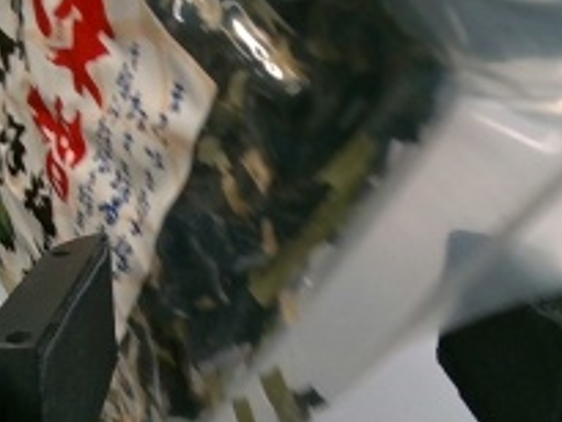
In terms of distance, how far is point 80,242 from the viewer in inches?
4.13

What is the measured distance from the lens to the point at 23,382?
2.61 inches

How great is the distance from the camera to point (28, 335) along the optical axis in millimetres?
69

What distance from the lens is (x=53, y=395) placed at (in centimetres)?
7.0

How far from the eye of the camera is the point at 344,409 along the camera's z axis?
230mm

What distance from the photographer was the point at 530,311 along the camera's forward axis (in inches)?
3.20

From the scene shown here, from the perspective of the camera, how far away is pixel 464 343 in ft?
0.32

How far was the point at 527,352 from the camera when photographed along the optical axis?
81 mm

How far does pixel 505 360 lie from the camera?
0.282ft
